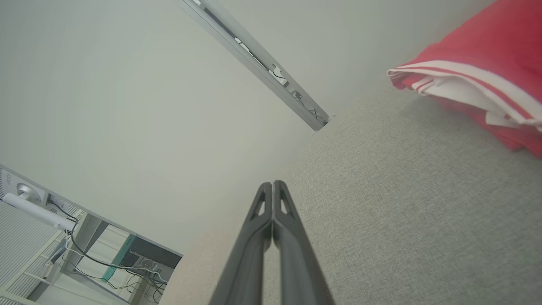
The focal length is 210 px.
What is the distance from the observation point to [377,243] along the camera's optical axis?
197 millimetres

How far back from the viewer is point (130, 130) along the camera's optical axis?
30.77 inches

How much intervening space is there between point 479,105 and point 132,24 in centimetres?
82.0

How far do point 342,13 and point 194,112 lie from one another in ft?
1.815

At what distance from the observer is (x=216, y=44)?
63.3 centimetres

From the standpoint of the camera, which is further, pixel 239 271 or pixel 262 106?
pixel 262 106

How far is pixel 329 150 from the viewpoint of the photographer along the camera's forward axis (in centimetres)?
35.7

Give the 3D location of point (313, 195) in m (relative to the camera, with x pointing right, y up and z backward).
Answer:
(0.065, -0.040, -0.314)

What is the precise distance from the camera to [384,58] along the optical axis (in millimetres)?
628

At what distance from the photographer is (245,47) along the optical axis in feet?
2.113

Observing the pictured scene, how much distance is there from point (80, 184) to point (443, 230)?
124.4 centimetres

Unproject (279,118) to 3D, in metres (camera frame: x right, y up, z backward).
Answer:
(0.033, 0.178, -0.744)

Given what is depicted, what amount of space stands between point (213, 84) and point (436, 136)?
650 millimetres

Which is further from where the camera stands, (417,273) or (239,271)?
(417,273)

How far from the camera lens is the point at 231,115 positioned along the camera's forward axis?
745 millimetres

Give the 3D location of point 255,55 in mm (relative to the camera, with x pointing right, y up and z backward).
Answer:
(-45, 354, -652)

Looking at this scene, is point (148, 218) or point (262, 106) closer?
point (262, 106)

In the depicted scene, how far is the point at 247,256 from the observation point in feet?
0.214

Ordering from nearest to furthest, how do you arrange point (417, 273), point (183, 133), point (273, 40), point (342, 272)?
point (417, 273) → point (342, 272) → point (273, 40) → point (183, 133)

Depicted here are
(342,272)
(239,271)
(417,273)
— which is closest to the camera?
(239,271)

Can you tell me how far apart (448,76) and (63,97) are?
105.7 centimetres

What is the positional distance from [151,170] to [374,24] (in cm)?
94.4

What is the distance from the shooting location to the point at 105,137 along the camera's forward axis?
798mm
